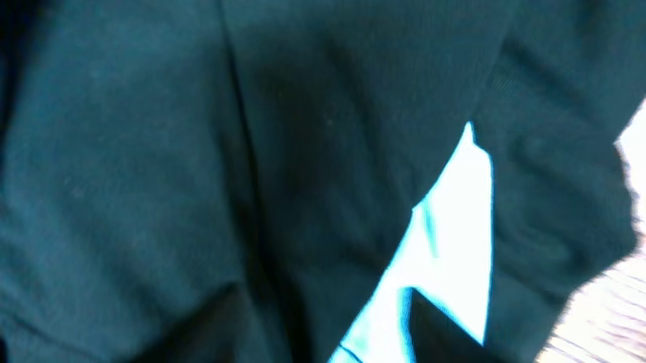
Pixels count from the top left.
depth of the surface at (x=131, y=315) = 122 millimeters
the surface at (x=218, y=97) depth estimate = 118 millimeters
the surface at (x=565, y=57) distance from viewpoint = 119 millimeters
